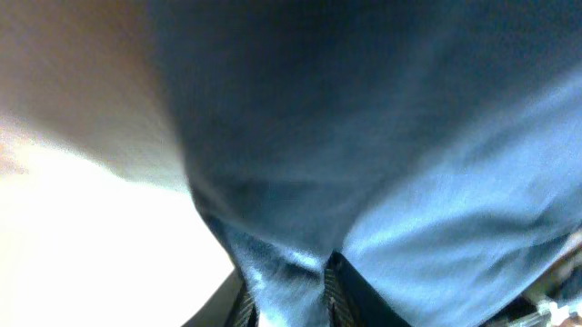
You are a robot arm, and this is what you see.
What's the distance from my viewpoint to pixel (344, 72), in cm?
About 7.7 cm
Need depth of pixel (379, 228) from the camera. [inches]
About 5.0 in
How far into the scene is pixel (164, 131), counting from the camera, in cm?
About 7.1 cm
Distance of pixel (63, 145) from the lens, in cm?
About 6.3 cm
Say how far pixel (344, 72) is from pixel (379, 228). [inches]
About 3.0 in
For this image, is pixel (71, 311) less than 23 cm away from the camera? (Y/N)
Y
